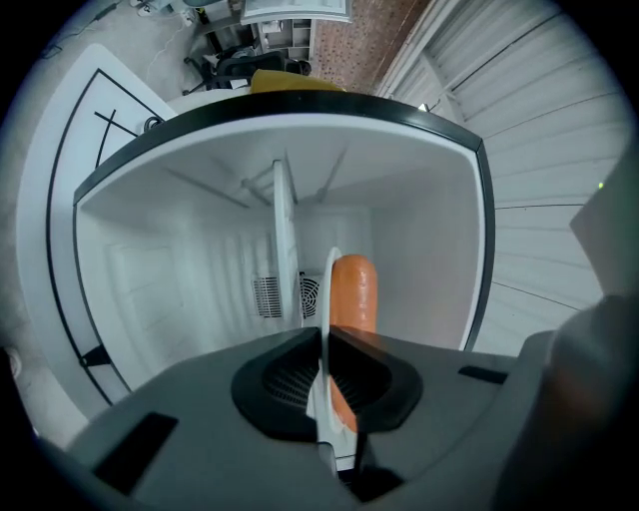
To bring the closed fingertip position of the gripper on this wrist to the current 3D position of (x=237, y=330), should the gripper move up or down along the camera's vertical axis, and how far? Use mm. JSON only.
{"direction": "down", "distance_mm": 103}

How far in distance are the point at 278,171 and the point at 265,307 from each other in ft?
0.78

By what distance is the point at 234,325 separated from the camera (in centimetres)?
26.1

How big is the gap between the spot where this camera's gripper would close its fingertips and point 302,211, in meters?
0.19

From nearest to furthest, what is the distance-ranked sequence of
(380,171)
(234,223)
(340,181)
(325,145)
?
(325,145), (380,171), (340,181), (234,223)

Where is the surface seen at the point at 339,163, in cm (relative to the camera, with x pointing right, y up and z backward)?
(1.6, 7.3, -11.0)

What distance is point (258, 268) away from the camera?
254 mm

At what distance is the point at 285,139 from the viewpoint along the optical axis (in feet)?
0.26

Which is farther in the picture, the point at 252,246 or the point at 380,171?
the point at 252,246

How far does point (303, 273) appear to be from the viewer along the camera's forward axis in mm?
256

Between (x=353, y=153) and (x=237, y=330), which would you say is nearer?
(x=353, y=153)

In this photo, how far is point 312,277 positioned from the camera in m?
0.25

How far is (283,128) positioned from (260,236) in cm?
20.4

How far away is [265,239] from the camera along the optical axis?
0.824 ft

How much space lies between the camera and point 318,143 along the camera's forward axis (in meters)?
0.08

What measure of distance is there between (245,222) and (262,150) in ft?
0.61

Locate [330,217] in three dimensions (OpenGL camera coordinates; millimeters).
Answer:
(18, 62, -253)

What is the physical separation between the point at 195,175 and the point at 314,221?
0.18 m

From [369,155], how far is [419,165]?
4.6cm

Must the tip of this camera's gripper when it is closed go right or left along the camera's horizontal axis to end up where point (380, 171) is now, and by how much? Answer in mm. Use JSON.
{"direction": "right", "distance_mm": 46}

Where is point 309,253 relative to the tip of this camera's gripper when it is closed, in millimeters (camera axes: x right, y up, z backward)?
(-28, 54, -146)

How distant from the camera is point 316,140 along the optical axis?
8.1cm

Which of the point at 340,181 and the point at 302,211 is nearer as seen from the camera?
the point at 340,181

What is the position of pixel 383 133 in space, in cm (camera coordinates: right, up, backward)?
(3.8, 7.3, -7.3)

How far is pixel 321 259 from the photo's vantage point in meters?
0.26

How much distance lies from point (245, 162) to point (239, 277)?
0.702ft

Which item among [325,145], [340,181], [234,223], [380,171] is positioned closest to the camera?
[325,145]
